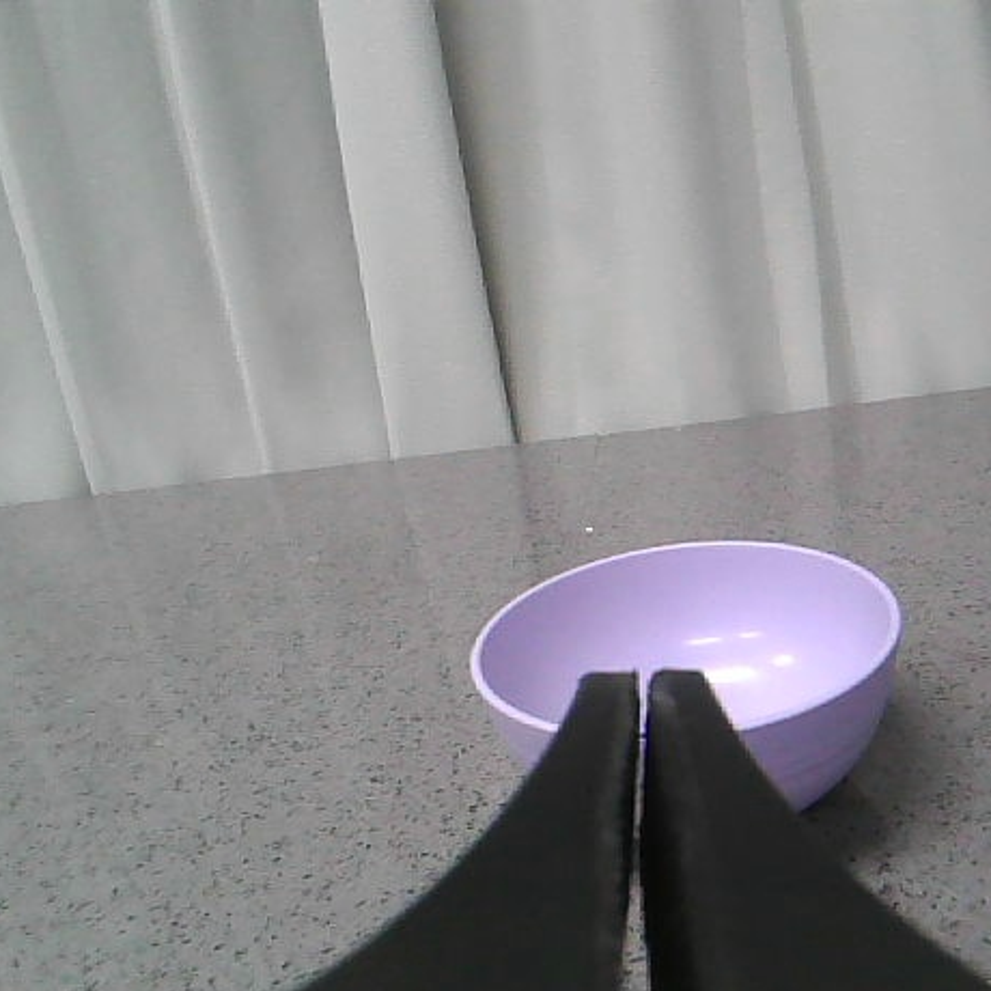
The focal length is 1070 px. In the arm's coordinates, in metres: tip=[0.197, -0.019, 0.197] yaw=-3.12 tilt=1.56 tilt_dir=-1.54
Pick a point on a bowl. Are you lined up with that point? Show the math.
Bowl: pixel (791, 630)
Where the gripper would land if lowered straight down: below the image
Error right in the image ≈ 0.037 m
Error up in the image ≈ 0.228 m
Image right, in the arm's axes = (cos(yaw), sin(yaw)) = (cos(-3.12), sin(-3.12)) = (-1.000, -0.022)
Image up, in the arm's axes = (-sin(yaw), cos(yaw)) = (0.022, -1.000)
Move = error right * image right + error up * image up = 0.037 * (-1.000, -0.022) + 0.228 * (0.022, -1.000) = (-0.032, -0.229) m
Target = tip + move = (0.197, -0.019) + (-0.032, -0.229) = (0.165, -0.248) m
Length of the move = sqrt((-0.032)^2 + (-0.229)^2) = 0.231 m
Lined up (within 0.02 m)? 0.231 >= 0.02, so no
